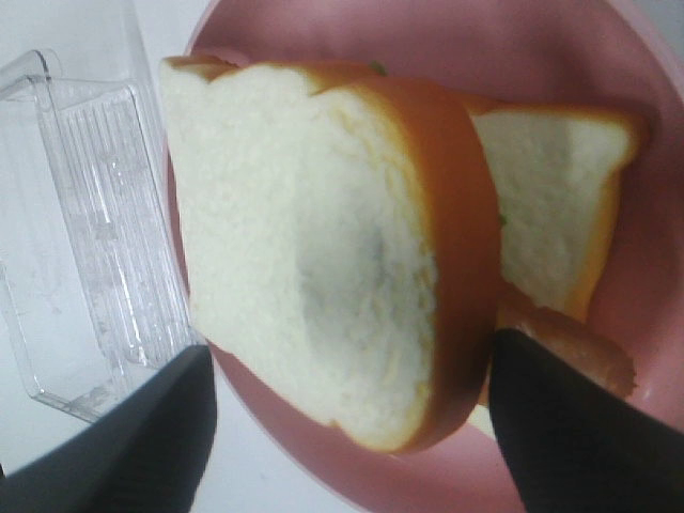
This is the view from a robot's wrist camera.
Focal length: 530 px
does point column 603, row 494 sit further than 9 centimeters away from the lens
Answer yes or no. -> No
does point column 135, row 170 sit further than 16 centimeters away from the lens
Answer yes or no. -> Yes
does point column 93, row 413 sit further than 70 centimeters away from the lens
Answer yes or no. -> No
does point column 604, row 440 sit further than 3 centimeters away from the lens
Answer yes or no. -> Yes
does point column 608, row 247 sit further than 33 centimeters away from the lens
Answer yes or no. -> No
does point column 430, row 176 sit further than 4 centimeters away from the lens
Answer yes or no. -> Yes
